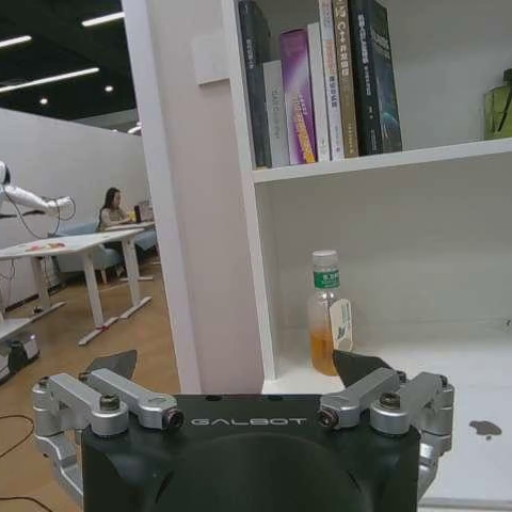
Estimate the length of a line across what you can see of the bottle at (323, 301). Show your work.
Actual size: about 20.5 cm
Opposite edges: (321, 371), (325, 250)
Apparent size = sqrt((325 - 321)^2 + (371 - 250)^2) = 121 px
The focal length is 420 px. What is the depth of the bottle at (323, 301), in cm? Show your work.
Depth = focal length * actual size / apparent size = 420 * 20.5 / 121 = 71.2 cm
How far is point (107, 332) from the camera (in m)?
3.434
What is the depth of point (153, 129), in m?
0.899
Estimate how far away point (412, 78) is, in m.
0.766
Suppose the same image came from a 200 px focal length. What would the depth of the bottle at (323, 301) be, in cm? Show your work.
Depth = focal length * actual size / apparent size = 200 * 20.5 / 121 = 33.9 cm
